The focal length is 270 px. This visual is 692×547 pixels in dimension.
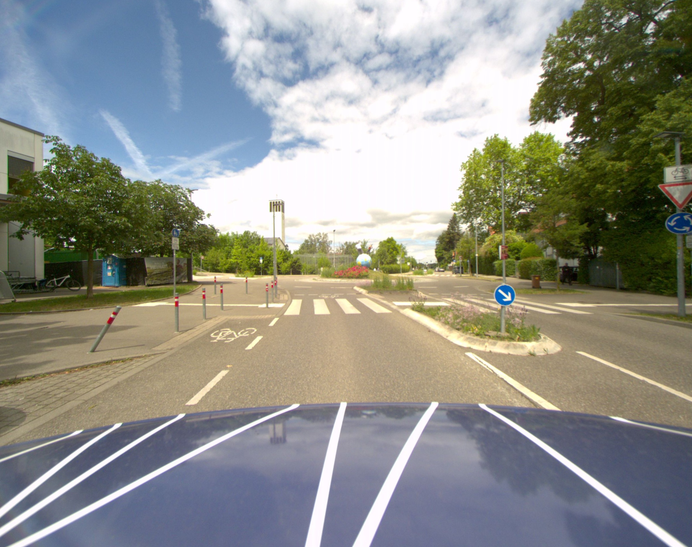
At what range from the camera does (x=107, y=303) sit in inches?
446

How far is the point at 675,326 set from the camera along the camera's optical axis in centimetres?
713

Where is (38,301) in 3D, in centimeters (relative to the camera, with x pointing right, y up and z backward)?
(-1383, -127, -1205)

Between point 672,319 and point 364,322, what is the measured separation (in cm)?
953

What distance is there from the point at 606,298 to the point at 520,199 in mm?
38441

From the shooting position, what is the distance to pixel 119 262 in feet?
59.6

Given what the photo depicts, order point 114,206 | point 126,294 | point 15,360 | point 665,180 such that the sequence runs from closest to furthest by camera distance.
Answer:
point 15,360
point 665,180
point 114,206
point 126,294

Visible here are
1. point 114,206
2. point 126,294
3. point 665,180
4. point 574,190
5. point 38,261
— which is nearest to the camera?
point 665,180

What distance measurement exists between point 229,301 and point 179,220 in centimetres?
1098

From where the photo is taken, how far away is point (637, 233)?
14.7 meters

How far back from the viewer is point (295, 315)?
9.20 m

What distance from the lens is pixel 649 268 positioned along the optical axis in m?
13.9

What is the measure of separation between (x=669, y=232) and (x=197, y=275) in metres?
43.5

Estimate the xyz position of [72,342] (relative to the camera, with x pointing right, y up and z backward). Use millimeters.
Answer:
(-6164, -1547, -6074)

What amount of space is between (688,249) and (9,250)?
35677 mm

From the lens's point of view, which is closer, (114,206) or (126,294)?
(114,206)

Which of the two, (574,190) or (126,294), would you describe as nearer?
(126,294)

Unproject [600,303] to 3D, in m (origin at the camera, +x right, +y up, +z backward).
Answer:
(10.90, -1.29, -11.70)

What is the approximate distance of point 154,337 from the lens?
21.4ft

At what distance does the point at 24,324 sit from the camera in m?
8.05

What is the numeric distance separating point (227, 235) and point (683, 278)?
6132 centimetres

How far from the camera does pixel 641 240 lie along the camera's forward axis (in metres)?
14.3

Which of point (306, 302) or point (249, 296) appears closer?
point (306, 302)
